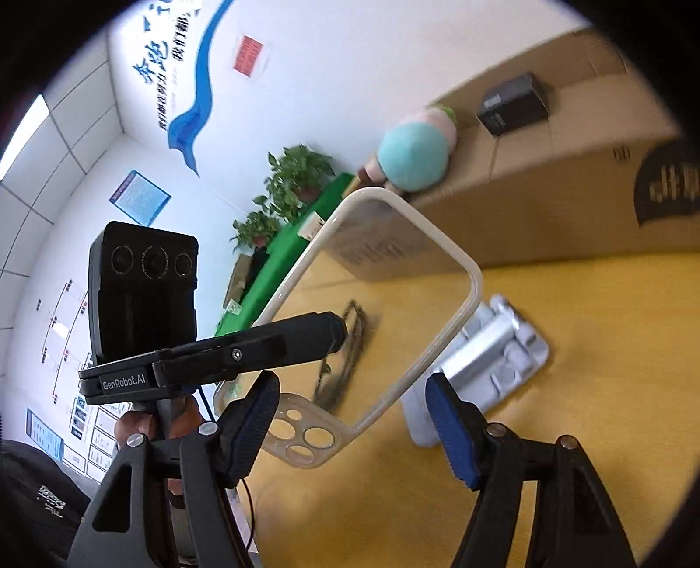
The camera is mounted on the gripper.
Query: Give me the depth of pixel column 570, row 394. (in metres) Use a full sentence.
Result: The distance from the camera to pixel column 570, row 394 is 0.102 metres.
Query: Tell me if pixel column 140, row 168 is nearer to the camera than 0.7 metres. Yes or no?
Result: No
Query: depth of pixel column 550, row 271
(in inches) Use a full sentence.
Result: Relative to the camera, pixel column 550, row 271 sits at a depth of 5.9 inches.
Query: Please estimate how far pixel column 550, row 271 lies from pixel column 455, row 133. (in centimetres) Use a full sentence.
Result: In the real scene, pixel column 550, row 271 and pixel column 455, row 133 are separated by 30.8 centimetres, point to point.
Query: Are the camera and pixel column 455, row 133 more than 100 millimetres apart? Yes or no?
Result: Yes
